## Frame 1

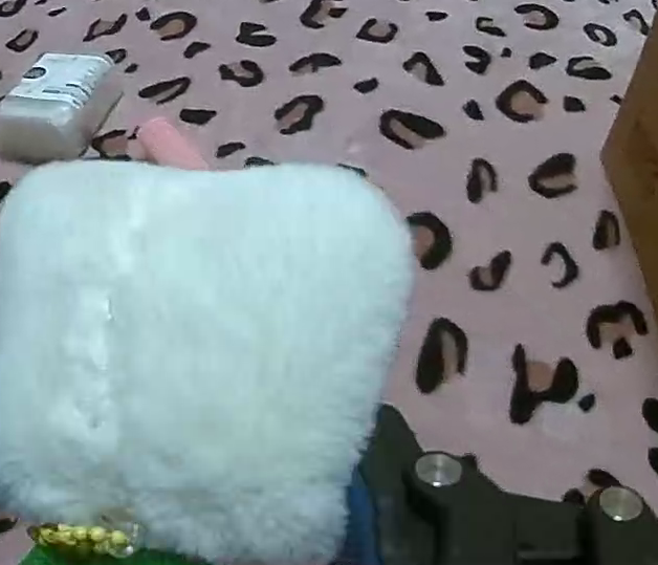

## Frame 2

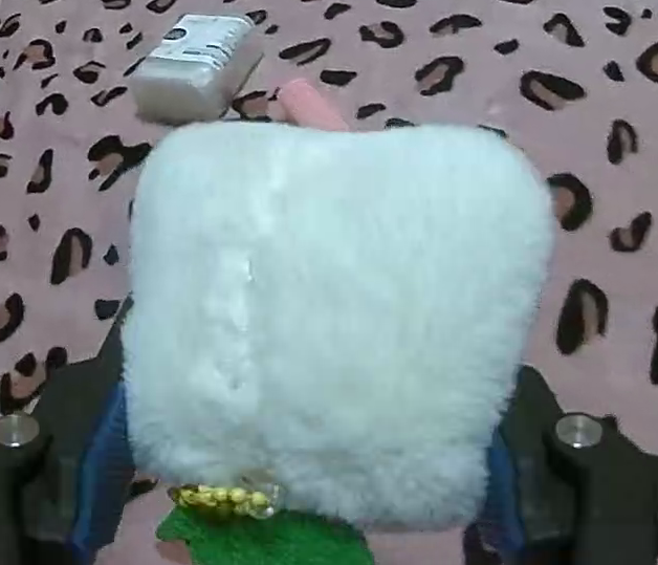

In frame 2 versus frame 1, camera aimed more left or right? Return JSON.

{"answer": "left"}

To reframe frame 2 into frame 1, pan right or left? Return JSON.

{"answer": "right"}

